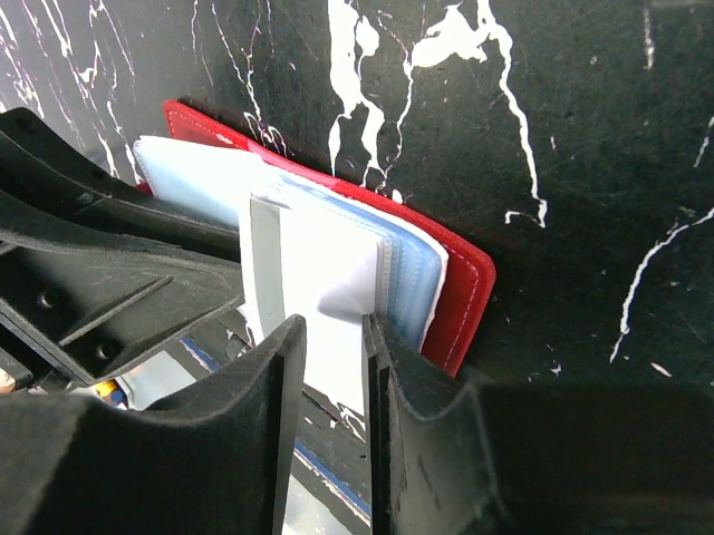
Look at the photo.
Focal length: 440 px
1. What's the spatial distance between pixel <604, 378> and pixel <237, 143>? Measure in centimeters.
about 14 cm
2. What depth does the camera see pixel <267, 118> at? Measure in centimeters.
about 15 cm
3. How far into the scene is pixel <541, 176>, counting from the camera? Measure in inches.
about 4 in
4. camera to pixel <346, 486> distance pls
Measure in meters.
about 0.28 m
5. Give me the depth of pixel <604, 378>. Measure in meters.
about 0.11 m
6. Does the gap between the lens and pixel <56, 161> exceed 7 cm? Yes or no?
yes
